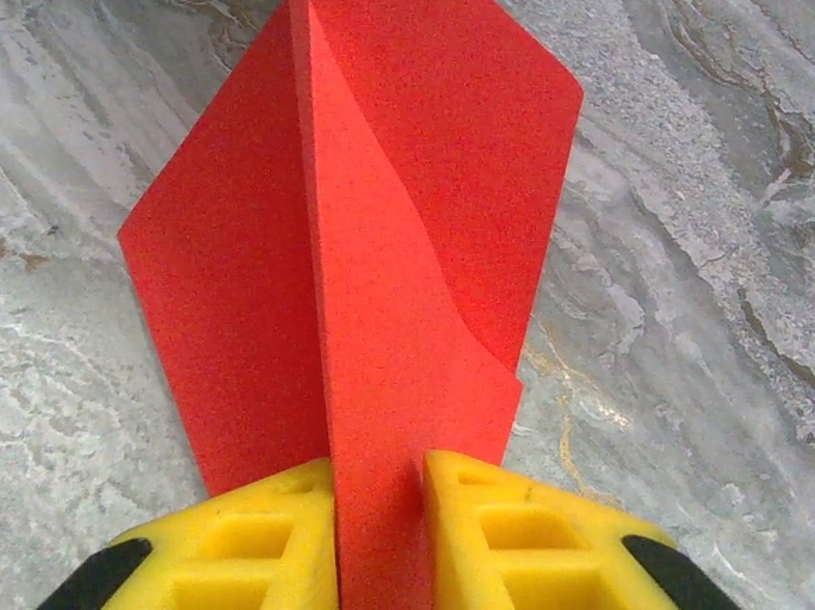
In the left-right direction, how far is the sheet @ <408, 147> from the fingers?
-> Right: 6 millimeters
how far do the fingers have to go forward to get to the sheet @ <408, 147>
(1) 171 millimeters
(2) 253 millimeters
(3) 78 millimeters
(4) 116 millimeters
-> (3)
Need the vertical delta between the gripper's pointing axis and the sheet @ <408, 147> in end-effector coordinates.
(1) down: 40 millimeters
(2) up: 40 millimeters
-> (2)
